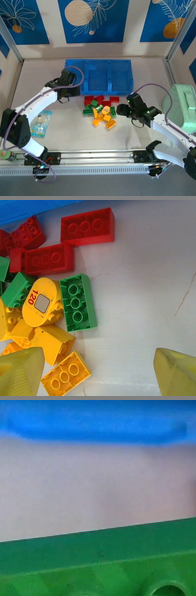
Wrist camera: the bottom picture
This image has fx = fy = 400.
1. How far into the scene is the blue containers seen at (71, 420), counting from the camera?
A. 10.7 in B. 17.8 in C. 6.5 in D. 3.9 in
C
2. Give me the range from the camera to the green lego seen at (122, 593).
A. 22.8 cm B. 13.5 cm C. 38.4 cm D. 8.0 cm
D
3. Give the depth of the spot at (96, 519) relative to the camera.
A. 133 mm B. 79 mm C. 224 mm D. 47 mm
C
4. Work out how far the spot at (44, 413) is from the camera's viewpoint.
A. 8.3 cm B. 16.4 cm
B
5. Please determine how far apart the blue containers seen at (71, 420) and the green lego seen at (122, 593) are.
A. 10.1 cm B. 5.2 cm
A
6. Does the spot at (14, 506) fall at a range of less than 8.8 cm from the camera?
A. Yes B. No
B
